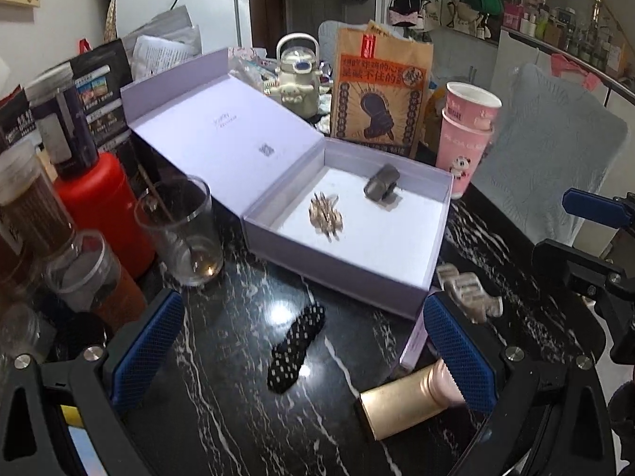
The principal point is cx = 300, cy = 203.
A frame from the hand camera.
**In the camera's frame, with x right, y up, z backward, what is the (x, y, z) position of the gold-and-pink tube in cm?**
[9.0, -16.4, -19.4]

**camera frame is x right, y up, z backward. where is the red bottle, in cm?**
[-21.4, -0.2, -26.3]

